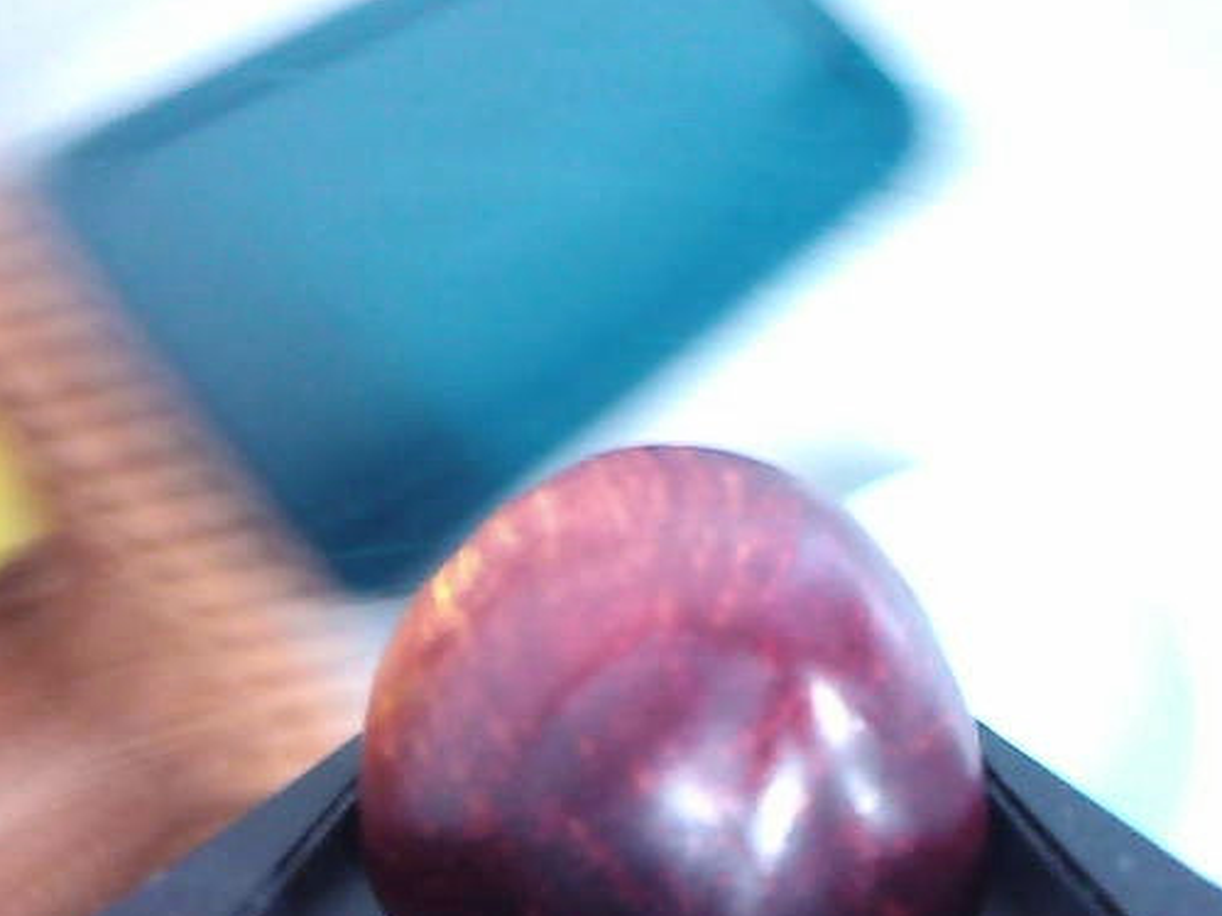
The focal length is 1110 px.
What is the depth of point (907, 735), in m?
0.094
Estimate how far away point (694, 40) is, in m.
0.385
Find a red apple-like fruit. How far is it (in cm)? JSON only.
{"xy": [672, 787], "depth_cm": 8.7}
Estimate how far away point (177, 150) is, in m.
0.326
